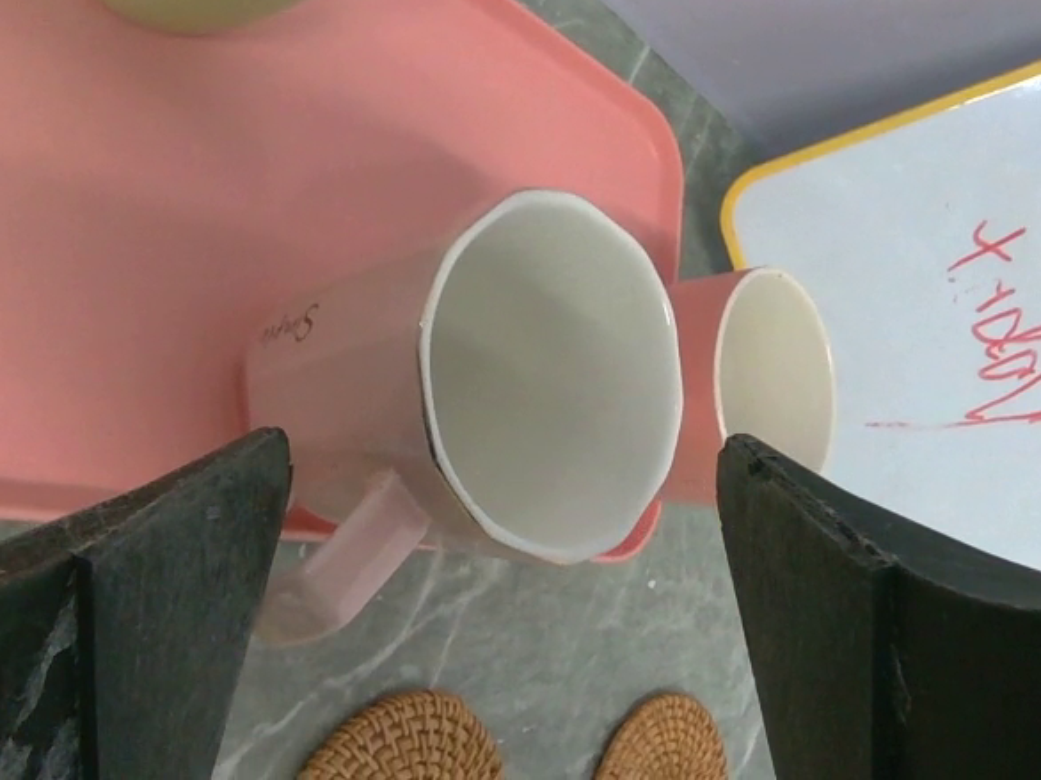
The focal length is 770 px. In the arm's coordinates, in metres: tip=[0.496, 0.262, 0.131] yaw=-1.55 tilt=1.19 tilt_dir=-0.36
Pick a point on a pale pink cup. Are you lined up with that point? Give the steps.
Pale pink cup: at (464, 381)
Where the gripper would land, going straight down: (255, 458)
Error right in the picture ≈ 0.036 m
Error up in the picture ≈ 0.022 m
Picture right, in the arm's axes = (cos(yaw), sin(yaw)) = (cos(-1.55), sin(-1.55)) = (0.021, -1.000)
Picture up, in the arm's axes = (-sin(yaw), cos(yaw)) = (1.000, 0.021)
Move = error right × picture right + error up × picture up = 0.036 × (0.021, -1.000) + 0.022 × (1.000, 0.021) = (0.023, -0.036) m
New position = tip + move = (0.496, 0.262) + (0.023, -0.036) = (0.519, 0.226) m
Distance to move = √(0.023² + (-0.036)²) = 0.043 m
Lined up (within 0.02 m)? 0.043 ≥ 0.02, so no
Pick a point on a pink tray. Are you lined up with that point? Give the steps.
Pink tray: at (93, 180)
Where the gripper would land, going straight down: (255, 458)
Error right in the picture ≈ -0.052 m
Error up in the picture ≈ 0.074 m
Picture right, in the arm's axes = (cos(yaw), sin(yaw)) = (cos(-1.55), sin(-1.55)) = (0.021, -1.000)
Picture up, in the arm's axes = (-sin(yaw), cos(yaw)) = (1.000, 0.021)
Move = error right × picture right + error up × picture up = -0.052 × (0.021, -1.000) + 0.074 × (1.000, 0.021) = (0.073, 0.054) m
New position = tip + move = (0.496, 0.262) + (0.073, 0.054) = (0.569, 0.316) m
Distance to move = √(0.073² + 0.054²) = 0.091 m
Lined up (within 0.02 m)? 0.091 ≥ 0.02, so no
